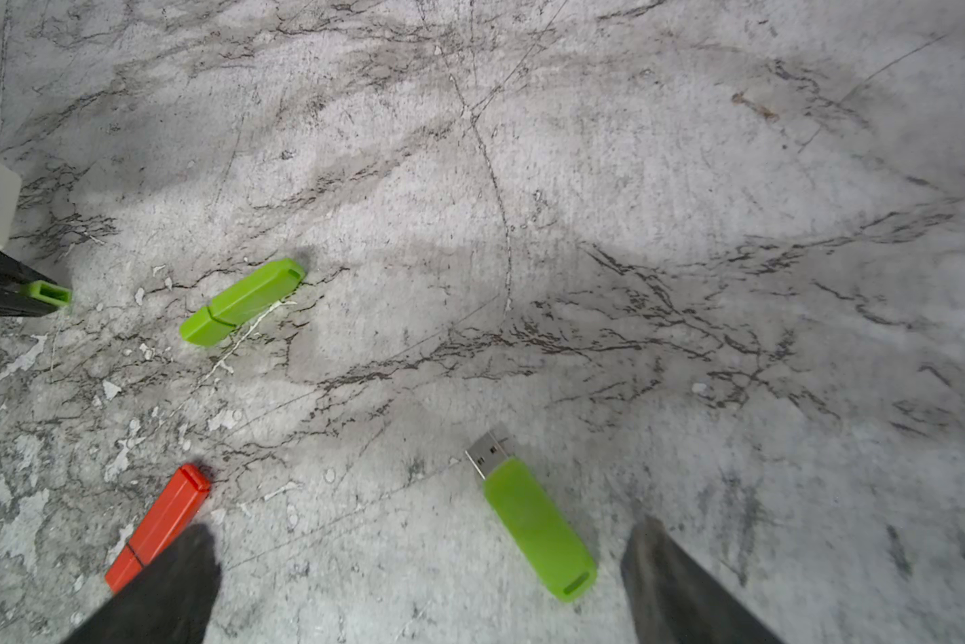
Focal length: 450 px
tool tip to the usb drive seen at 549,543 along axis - 4 cm
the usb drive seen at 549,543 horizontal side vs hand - Right
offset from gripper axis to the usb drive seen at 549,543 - Right 4 cm, down 6 cm
